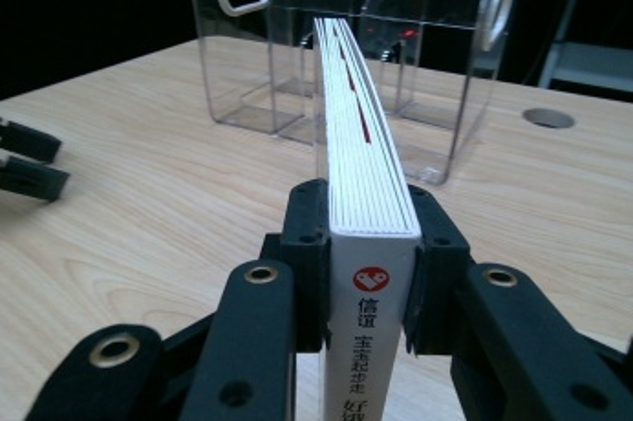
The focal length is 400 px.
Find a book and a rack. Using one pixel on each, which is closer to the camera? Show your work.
Book: at (359, 154), depth ≈ 9.8 cm
Rack: at (421, 105), depth ≈ 42.9 cm
Compare the depths: 9.8 < 42.9
Closer: book
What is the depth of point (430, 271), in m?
0.076
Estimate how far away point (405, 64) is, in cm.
39.7
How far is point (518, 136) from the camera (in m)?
0.371
